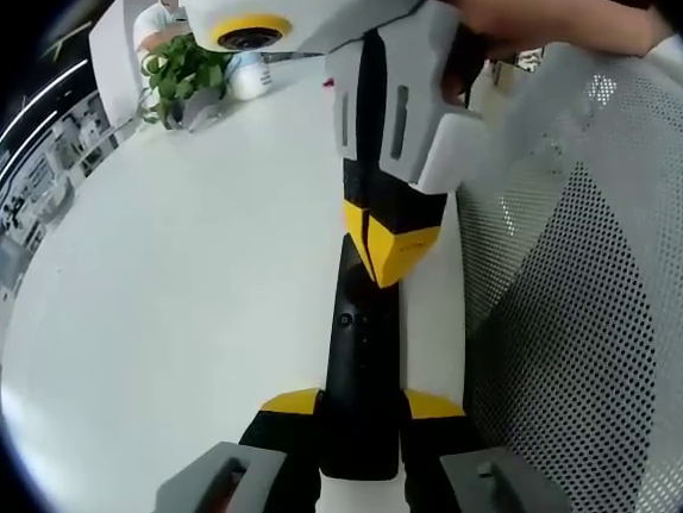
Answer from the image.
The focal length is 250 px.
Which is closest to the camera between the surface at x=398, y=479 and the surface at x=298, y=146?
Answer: The surface at x=398, y=479, I think.
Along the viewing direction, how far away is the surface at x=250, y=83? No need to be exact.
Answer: I'd estimate 19 inches.
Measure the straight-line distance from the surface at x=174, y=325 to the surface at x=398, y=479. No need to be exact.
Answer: Around 7 inches, point to point.
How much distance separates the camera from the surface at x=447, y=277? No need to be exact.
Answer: Depth: 6 inches.
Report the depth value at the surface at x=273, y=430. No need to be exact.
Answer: It's 3 inches away.
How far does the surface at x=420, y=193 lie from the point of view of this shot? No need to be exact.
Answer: The surface at x=420, y=193 sits about 4 inches away.
